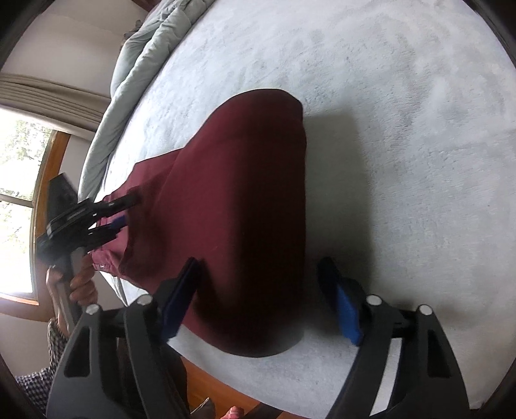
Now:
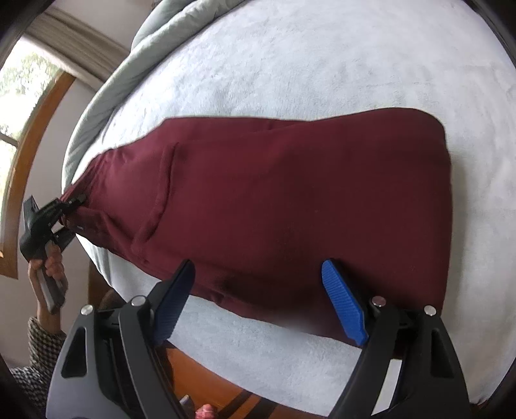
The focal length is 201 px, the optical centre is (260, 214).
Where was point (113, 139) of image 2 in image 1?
[111, 185]
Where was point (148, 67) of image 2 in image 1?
[126, 114]
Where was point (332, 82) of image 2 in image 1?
[232, 92]
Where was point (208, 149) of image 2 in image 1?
[152, 183]
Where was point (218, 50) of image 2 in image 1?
[170, 88]
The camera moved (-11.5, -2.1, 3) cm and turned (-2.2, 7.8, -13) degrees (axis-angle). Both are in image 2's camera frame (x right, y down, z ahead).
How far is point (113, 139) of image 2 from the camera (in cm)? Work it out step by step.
In image 1: (111, 185)
Lens distortion: too large to triangulate
Depth by eye ≈ 43.6 cm
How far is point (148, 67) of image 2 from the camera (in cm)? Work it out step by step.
In image 1: (126, 114)
Lens distortion: too large to triangulate
Depth by eye ≈ 50.9 cm
